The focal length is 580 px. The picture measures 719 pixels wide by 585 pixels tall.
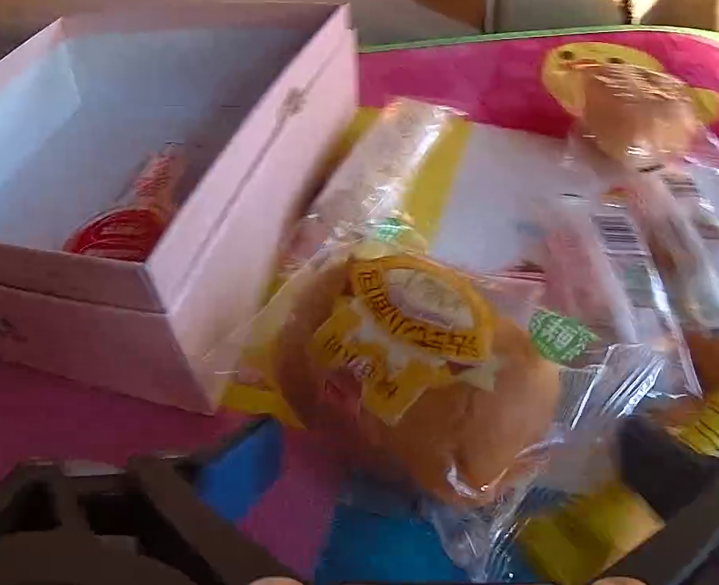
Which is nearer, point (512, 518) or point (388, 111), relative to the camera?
point (512, 518)

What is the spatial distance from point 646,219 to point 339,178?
0.443 feet

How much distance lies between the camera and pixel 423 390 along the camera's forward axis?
140 mm

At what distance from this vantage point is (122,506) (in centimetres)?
8.1

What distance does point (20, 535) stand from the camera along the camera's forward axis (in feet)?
0.21

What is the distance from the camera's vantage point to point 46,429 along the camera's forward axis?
0.19 metres

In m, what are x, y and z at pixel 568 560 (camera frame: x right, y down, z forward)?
(0.055, 0.075, 0.142)

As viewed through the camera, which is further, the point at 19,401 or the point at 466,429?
the point at 19,401

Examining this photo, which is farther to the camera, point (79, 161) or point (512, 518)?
point (79, 161)

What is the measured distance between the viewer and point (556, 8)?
0.55m

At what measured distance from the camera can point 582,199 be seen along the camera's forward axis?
0.805 ft

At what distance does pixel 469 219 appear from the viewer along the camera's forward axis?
0.25 metres

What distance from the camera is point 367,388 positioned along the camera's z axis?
14.6 cm

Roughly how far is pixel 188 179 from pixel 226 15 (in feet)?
0.31

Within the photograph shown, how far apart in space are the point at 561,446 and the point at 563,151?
17.4 centimetres

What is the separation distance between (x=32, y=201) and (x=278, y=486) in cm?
21.7

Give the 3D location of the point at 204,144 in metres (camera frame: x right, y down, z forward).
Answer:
(-0.084, -0.077, 0.296)

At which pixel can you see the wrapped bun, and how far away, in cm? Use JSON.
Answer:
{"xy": [417, 365], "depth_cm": 14.3}
